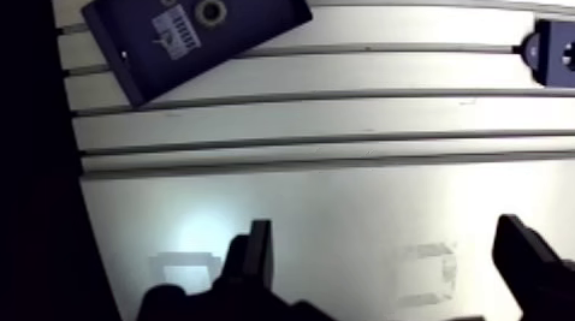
From where this photo was taken, how far away is the housing located at 568,52?
I'd say 45.1 cm.

Looking at this photo, what's the depth of the spot at pixel 508,129?
Close to 49.4 cm.

How far apart, point to point, are the bearing located at 208,12 and the table located at 398,185?
approx 28.1 cm

How far away from the viewer does the table located at 398,185 sit?
It's 51.4 cm away.

